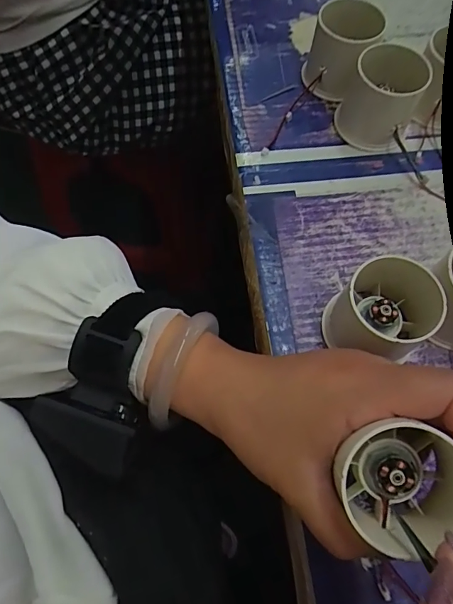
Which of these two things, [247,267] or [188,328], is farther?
[247,267]

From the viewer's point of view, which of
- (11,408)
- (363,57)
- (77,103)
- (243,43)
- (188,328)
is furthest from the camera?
(77,103)

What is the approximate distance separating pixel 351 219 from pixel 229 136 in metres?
0.116

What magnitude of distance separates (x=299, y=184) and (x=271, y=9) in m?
0.196

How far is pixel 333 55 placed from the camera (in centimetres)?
32.9

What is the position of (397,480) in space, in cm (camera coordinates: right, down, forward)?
(7.2, 7.6, 18.4)

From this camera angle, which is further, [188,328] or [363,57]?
[363,57]

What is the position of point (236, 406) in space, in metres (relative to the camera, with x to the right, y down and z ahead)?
(0.005, 0.049, 0.206)

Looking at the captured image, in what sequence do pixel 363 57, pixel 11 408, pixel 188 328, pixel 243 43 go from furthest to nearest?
pixel 243 43 → pixel 363 57 → pixel 11 408 → pixel 188 328

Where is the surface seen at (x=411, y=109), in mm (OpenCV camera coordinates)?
(129, -135, 304)

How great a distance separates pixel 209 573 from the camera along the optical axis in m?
0.279

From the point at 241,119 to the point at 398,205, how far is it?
0.455 feet

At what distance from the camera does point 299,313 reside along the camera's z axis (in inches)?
10.97

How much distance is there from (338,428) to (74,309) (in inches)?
5.96

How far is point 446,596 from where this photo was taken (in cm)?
12.5

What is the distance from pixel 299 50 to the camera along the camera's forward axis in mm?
374

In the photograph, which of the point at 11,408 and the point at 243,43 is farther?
the point at 243,43

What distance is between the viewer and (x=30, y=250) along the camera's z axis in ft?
0.837

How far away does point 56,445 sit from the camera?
0.832 ft

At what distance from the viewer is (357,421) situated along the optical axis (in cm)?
18.2

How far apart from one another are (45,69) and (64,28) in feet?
0.171

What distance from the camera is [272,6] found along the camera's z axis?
0.397 m

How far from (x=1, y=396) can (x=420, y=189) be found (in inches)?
12.45
